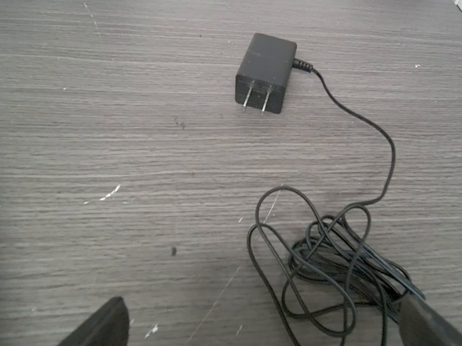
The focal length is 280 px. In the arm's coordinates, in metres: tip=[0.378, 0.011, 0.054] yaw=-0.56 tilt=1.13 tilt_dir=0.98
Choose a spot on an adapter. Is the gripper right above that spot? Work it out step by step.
Adapter: at (267, 73)
Going straight down, the gripper lands at: (258, 329)
Gap right in the image ~ 0.003 m
Gap up in the image ~ 0.139 m
Image right, in the arm's axes = (cos(yaw), sin(yaw)) = (cos(-0.56), sin(-0.56)) = (0.847, -0.531)
Image up, in the arm's axes = (-sin(yaw), cos(yaw)) = (0.531, 0.847)
Move = gap right * image right + gap up * image up = 0.003 * (0.847, -0.531) + 0.139 * (0.531, 0.847) = (0.076, 0.116) m
Goal = tip + move = (0.378, 0.011) + (0.076, 0.116) = (0.454, 0.127) m
Distance to move = sqrt(0.076**2 + 0.116**2) = 0.139 m
Lined up (within 0.02 m)? 0.139 >= 0.02, so no
